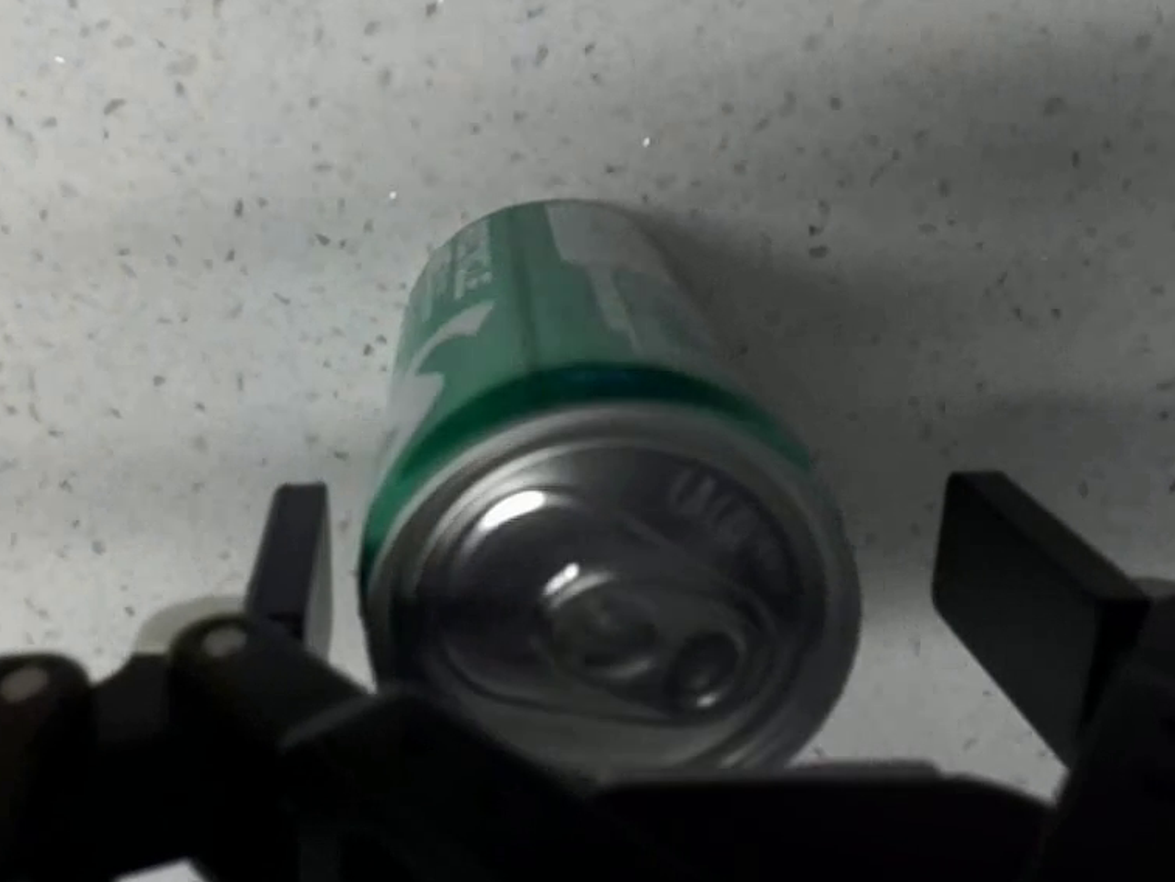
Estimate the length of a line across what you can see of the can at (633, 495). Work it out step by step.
Physical size ≈ 5.4 cm
Edge pixels: (380, 448), (845, 536)
Size in pixels = √((845 - 380)² + (536 - 448)²) = 473 px
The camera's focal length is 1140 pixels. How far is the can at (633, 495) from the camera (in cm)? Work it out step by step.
Depth = focal length × physical size / size in pixels = 1140 × 5.4 / 473 = 13.0 cm
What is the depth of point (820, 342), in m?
0.22
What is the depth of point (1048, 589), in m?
0.13
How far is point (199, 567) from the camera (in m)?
0.24
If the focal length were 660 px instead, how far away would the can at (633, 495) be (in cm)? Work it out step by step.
Depth = focal length × physical size / size in pixels = 660 × 5.4 / 473 = 7.5 cm
